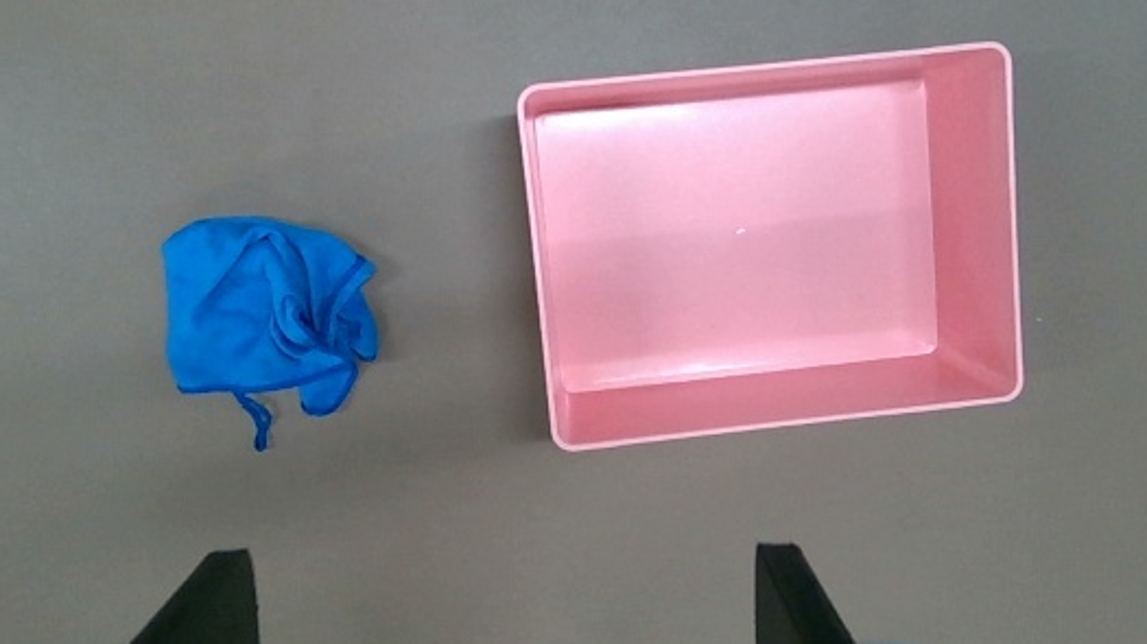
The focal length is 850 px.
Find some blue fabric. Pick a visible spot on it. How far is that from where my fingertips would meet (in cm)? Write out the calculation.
Where the fingertips would meet: at (506, 562), depth ~ 16.4 cm
Blue fabric: at (267, 311), depth ~ 61.9 cm
Forward = object depth - fingertip depth = 61.9 - 16.4 = 45.5 cm
Right of the fingertips ~ -20.5 cm
Down from the fingertips ~ -1.8 cm
Total distance = sqrt(forward**2 + right**2 + down**2) = sqrt(45.5**2 + (-20.5)**2 + (-1.8)**2) = 49.9 cm
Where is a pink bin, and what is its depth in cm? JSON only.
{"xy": [778, 245], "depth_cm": 64.8}
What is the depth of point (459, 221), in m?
0.64
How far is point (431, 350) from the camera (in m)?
0.66
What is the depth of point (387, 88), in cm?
62.9
